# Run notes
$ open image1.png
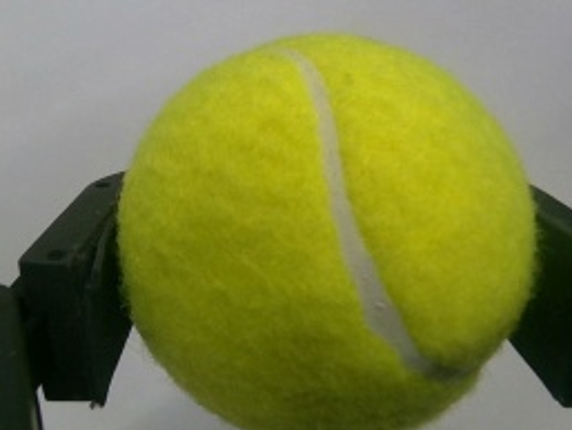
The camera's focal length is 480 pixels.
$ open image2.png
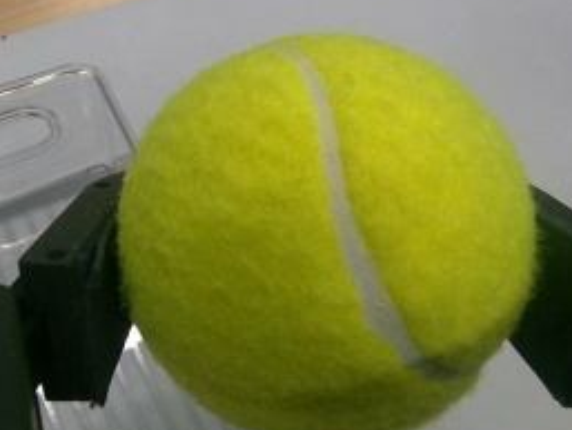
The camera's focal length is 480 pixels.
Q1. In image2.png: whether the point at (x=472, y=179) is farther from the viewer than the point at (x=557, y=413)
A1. no

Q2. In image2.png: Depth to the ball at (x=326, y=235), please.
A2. 0.061 m

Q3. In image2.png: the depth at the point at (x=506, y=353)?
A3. 0.252 m

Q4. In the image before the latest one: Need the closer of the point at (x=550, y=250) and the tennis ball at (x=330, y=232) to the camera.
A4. the tennis ball at (x=330, y=232)

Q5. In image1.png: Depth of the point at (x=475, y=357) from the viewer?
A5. 0.068 m

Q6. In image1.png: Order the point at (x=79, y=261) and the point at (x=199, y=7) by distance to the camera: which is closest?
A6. the point at (x=79, y=261)

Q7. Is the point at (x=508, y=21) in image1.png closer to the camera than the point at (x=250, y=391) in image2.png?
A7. no

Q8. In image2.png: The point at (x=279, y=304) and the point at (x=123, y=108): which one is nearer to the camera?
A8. the point at (x=279, y=304)

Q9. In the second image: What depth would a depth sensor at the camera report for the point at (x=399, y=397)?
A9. 0.065 m

